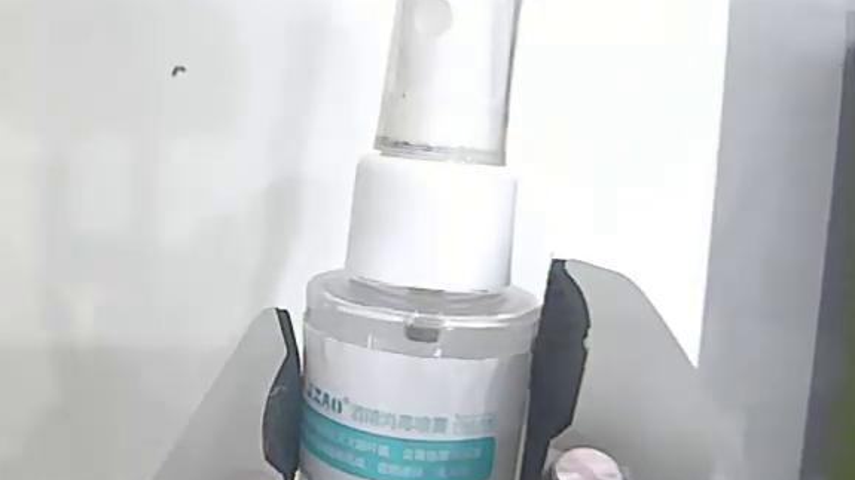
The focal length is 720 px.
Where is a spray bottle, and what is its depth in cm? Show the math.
Location: (421, 335)
Edge pixels: (303, 363), (527, 391)
Size in pixels = sqrt((527 - 303)**2 + (391 - 363)**2) = 226 px
True size ~ 3.5 cm
Distance from the camera = focal length * true size / size in pixels = 720 * 3.5 / 226 = 11.2 cm
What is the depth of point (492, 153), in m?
0.11
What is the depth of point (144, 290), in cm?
21.3
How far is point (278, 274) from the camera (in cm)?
21.3
